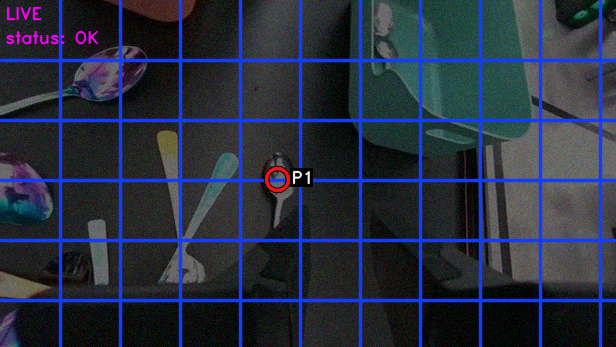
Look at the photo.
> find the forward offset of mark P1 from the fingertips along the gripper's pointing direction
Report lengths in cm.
21.2 centimeters
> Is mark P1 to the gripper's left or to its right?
Left
